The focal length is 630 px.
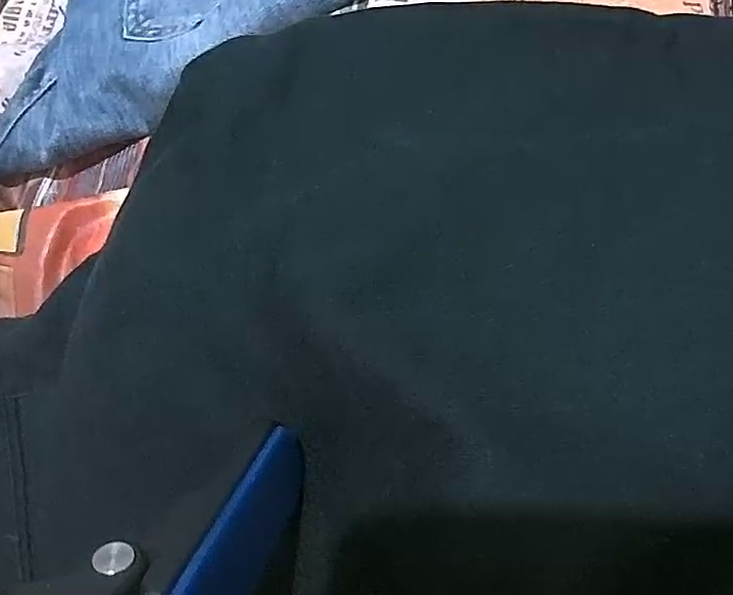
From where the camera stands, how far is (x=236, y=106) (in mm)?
177

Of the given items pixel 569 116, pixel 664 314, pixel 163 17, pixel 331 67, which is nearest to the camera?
pixel 664 314

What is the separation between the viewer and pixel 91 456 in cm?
15.6

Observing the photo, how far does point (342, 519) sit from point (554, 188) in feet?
0.287

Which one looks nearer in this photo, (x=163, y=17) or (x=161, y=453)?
(x=161, y=453)

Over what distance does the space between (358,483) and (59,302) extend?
14.9cm

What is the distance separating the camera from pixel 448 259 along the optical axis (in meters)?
0.138

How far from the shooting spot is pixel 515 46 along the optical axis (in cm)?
15.9

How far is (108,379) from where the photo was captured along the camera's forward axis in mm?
162

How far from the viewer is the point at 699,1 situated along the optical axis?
191 mm

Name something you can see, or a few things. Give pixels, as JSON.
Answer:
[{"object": "pants", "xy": [627, 233]}]

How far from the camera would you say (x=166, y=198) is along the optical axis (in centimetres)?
17.4

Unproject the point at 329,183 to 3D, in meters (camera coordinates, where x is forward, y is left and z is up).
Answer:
(0.156, 0.010, 0.028)

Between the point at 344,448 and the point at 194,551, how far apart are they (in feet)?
0.169

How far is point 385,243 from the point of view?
0.143 meters

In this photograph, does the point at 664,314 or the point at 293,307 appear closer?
the point at 664,314

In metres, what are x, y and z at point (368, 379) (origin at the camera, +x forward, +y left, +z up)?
(0.134, 0.000, -0.017)

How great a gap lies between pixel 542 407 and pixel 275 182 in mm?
89
